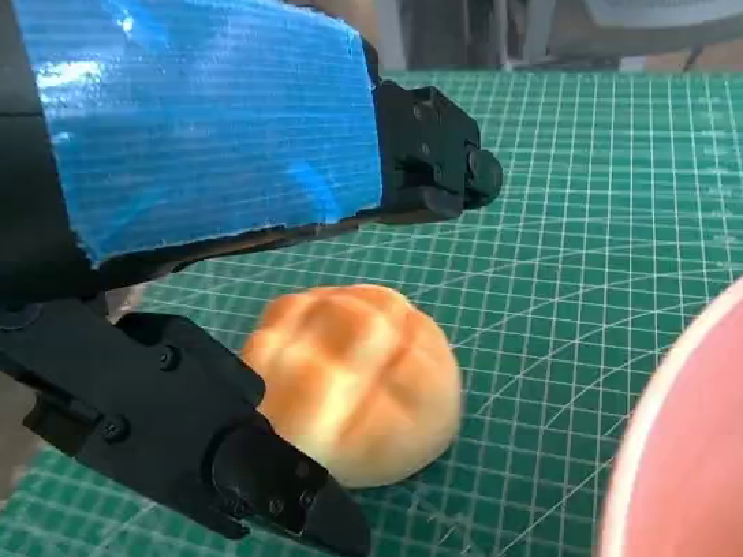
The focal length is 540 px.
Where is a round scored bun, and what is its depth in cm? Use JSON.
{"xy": [354, 382], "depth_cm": 16.1}
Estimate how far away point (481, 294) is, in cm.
23.0
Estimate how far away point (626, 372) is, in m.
0.197
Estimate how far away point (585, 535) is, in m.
0.167
